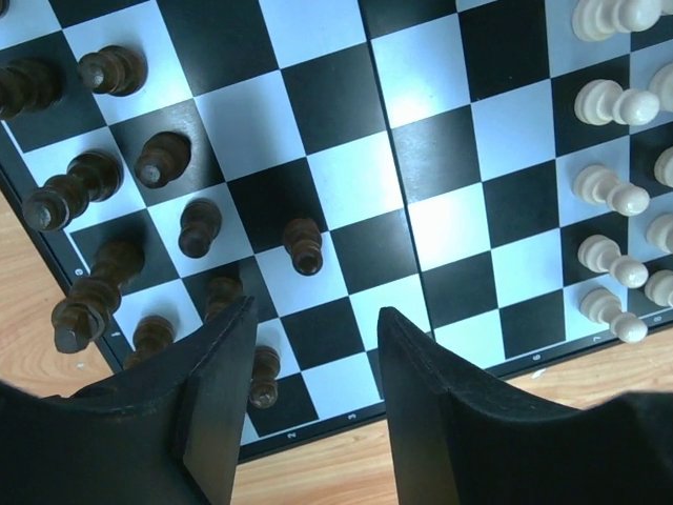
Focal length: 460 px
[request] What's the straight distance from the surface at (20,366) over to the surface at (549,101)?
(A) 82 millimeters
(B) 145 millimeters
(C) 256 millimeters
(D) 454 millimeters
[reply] C
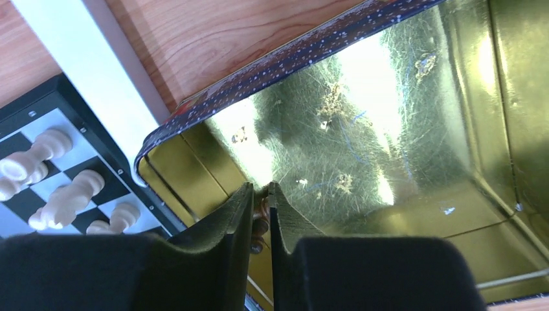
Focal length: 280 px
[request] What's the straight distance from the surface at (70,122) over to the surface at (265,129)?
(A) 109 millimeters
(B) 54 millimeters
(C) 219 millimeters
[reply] A
